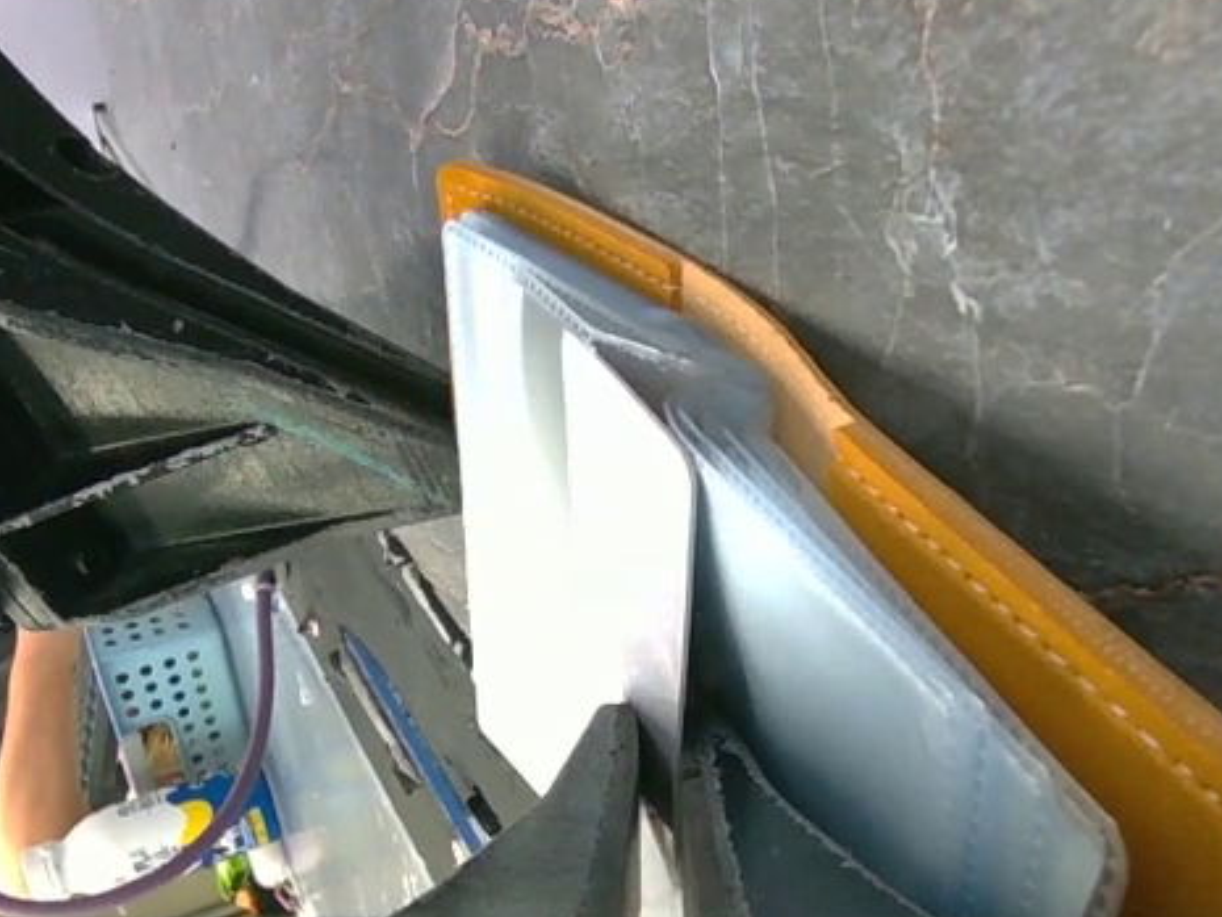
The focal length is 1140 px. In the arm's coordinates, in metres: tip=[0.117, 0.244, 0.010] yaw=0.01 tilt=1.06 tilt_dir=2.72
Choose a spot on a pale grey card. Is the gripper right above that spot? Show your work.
Pale grey card: at (626, 529)
Going straight down, the gripper lands at: (724, 701)
Offset right in the image ≈ -0.004 m
Offset up in the image ≈ 0.027 m
Image right, in the arm's axes = (cos(yaw), sin(yaw)) = (cos(0.01), sin(0.01)) = (1.000, 0.010)
Image up, in the arm's axes = (-sin(yaw), cos(yaw)) = (-0.010, 1.000)
Move = offset right × image right + offset up × image up = -0.004 × (1.000, 0.010) + 0.027 × (-0.010, 1.000) = (-0.004, 0.027) m
Target = tip + move = (0.117, 0.244) + (-0.004, 0.027) = (0.113, 0.271) m
Distance to move = √((-0.004)² + 0.027²) = 0.027 m
Lined up (within 0.02 m)? 0.027 ≥ 0.02, so no
